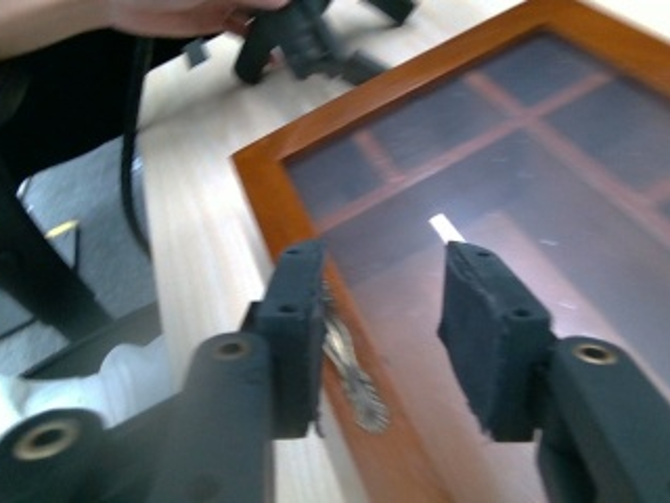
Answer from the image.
The camera sees pixel (x=95, y=145) at a depth of 1438 mm.
The camera sees pixel (x=606, y=200) at a depth of 214 mm.
The camera sees pixel (x=304, y=340) at a depth of 75 mm.
The camera sees pixel (x=633, y=302) at a depth of 187 mm.
The camera sees pixel (x=411, y=365) at a depth of 196 mm.
The camera sees pixel (x=373, y=294) at a depth of 216 mm.
